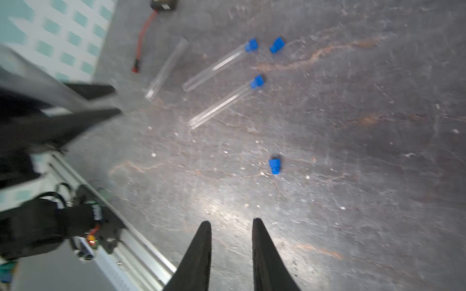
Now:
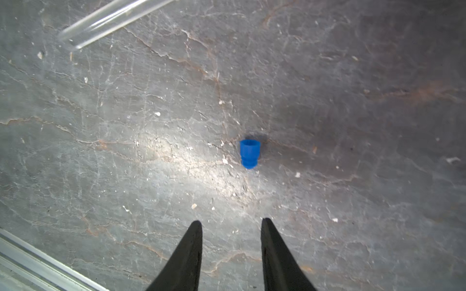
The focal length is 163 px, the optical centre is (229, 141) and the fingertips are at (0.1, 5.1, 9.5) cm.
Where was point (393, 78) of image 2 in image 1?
[347, 115]
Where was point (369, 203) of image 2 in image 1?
[363, 192]
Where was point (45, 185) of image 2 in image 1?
[166, 199]
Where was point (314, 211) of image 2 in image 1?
[325, 202]
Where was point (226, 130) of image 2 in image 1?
[261, 156]
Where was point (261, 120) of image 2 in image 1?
[279, 147]
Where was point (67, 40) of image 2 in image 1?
[188, 126]
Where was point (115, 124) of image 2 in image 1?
[205, 160]
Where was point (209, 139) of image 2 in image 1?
[252, 162]
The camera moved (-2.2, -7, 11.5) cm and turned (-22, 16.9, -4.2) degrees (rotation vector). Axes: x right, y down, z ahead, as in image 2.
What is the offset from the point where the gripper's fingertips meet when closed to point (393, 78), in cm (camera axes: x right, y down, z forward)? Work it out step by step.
Match in image 1: (347, 115)
Lens distortion: small
Corrected for the turn = (347, 115) rotated by (22, -16.9, 4.2) degrees = (298, 60)
Shift in x = 298 - 393 = -95 px
Pixels from centre = 298 - 229 = 69 px
Depth = (focal length * move right - pixels from centre * move ahead) / shift = (163 * (-2.2) - 69 * 11.5) / (-95) = (-358.6 - 793.5) / (-95) = -1152.1 / (-95) = 12.1 cm
Right of the camera ~ 12.2 cm
Down from the camera ~ -4.3 cm
From the fingertips = (right, down, depth) - fingertips = (12.2, -4.3, 12.1) - (0.1, 5.1, 9.5) = (12.1, -9.4, 2.6) cm
Between the fingers? no
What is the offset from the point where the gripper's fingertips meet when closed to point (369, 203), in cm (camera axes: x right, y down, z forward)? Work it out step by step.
Match in image 1: (363, 192)
Lens distortion: small
Corrected for the turn = (363, 192) rotated by (22, -16.9, 4.2) degrees = (291, 131)
Shift in x = 291 - 369 = -78 px
Pixels from centre = 291 - 229 = 62 px
Depth = (focal length * move right - pixels from centre * move ahead) / shift = (163 * (-2.2) - 62 * 11.5) / (-78) = (-358.6 - 713) / (-78) = -1071.6 / (-78) = 13.7 cm
Right of the camera ~ 11.8 cm
Down from the camera ~ 4.9 cm
From the fingertips = (right, down, depth) - fingertips = (11.8, 4.9, 13.7) - (0.1, 5.1, 9.5) = (11.7, -0.2, 4.2) cm
Between the fingers? no
